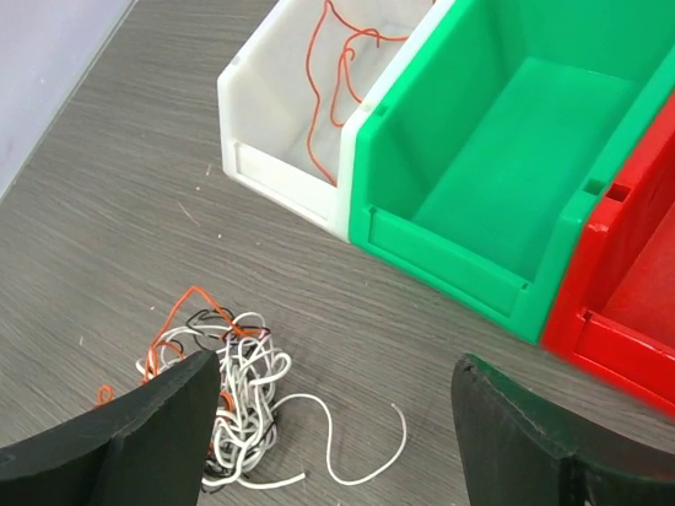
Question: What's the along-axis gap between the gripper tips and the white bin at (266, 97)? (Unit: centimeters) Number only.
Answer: 25.1

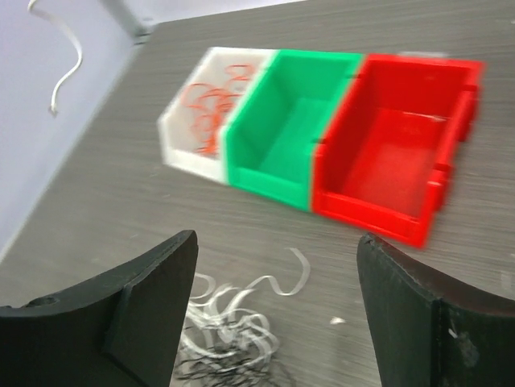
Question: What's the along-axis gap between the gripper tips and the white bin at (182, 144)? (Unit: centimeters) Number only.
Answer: 29.7

